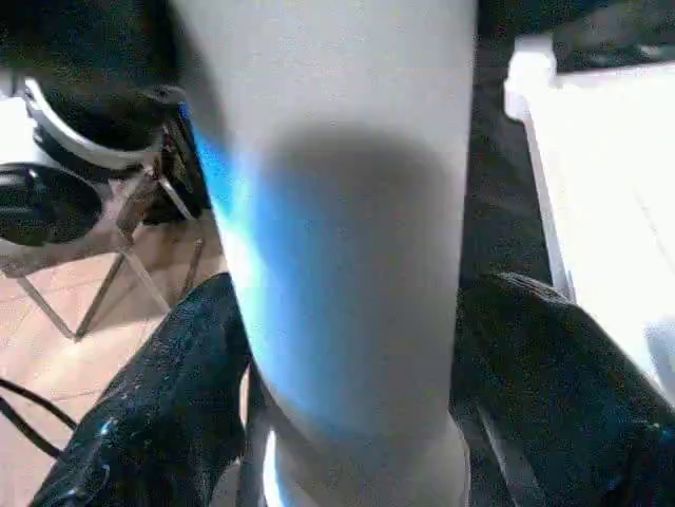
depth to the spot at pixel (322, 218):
6 centimetres
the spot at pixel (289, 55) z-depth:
5 centimetres
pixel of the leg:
(338, 264)
